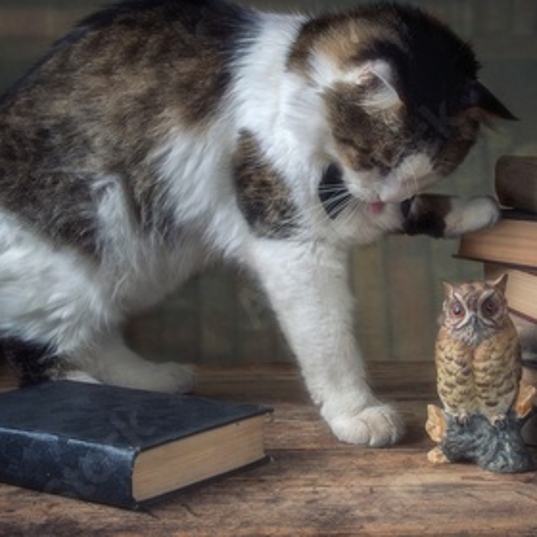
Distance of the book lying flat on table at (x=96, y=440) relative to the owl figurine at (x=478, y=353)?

I get 0.214m.

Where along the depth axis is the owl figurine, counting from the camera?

The camera is 0.968m from the owl figurine.

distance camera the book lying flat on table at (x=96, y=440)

It's 0.921m away.

